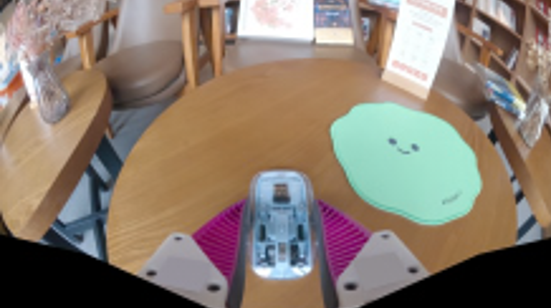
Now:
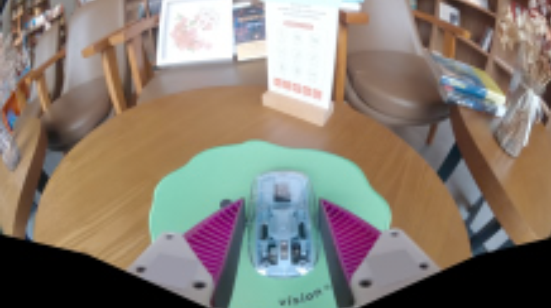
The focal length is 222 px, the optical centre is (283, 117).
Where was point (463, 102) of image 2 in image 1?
[499, 102]
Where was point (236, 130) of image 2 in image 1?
[371, 93]
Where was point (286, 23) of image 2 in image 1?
[413, 23]
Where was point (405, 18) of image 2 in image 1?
[452, 30]
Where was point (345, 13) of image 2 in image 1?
hidden
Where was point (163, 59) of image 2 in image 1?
[243, 30]
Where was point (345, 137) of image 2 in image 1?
[440, 109]
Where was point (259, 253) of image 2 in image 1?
moved
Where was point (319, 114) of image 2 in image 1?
[424, 92]
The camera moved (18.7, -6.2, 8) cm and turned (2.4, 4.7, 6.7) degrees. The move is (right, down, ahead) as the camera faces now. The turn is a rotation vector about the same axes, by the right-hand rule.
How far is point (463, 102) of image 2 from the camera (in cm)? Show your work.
Match in image 1: (499, 102)
Lens distortion: too large to triangulate
Depth ≈ 35.0 cm
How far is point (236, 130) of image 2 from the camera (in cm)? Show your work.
Match in image 1: (371, 93)
Lens distortion: too large to triangulate
Depth ≈ 30.7 cm
